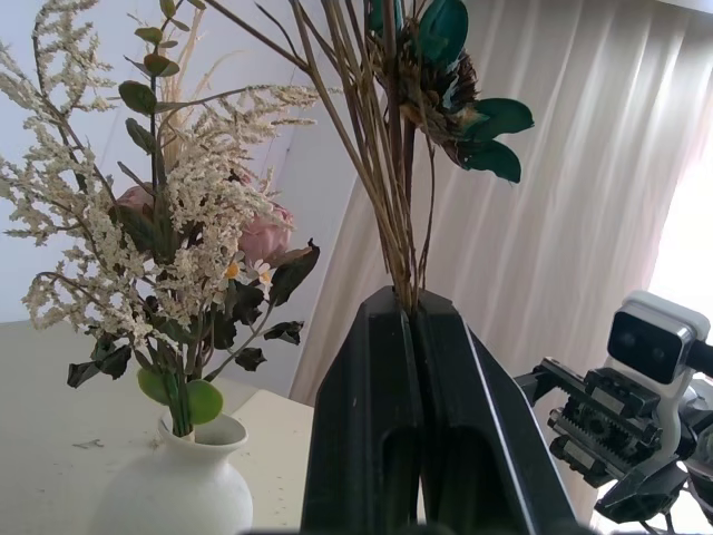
Operator: The spot at (221, 156) closer than the spot at (641, 380)? Reply YES or NO.
Robot: YES
Operator: What's the depth of the spot at (563, 133) in this frame?
Robot: 132.8 centimetres
Operator: Which is more close to camera, the spot at (358, 112) or the spot at (589, 110)?
Robot: the spot at (358, 112)
Operator: In the actual world, the spot at (589, 110) is how far from the spot at (358, 112)?
Robot: 148.6 centimetres
Operator: what is distance of the spot at (254, 229) to the camera
Robot: 20.8 centimetres
